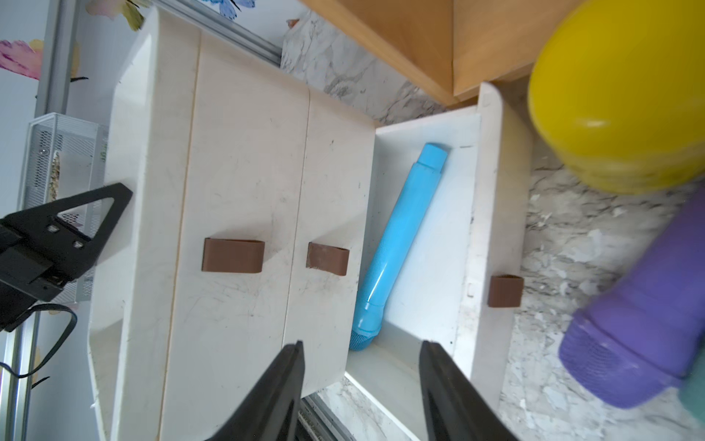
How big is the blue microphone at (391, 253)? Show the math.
True size ≈ 23.6 cm
Opposite edges: (353, 350), (435, 144)
Size in the image = √((435 − 353)² + (350 − 144)²) = 222 px
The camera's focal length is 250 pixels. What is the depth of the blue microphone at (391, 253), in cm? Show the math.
Distance = focal length × true size / size in the image = 250 × 23.6 / 222 = 26.6 cm
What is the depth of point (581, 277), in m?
0.185
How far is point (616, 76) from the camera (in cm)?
9.2
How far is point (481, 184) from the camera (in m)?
0.170
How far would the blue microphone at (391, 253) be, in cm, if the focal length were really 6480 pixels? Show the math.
Distance = focal length × true size / size in the image = 6480 × 23.6 / 222 = 688.9 cm
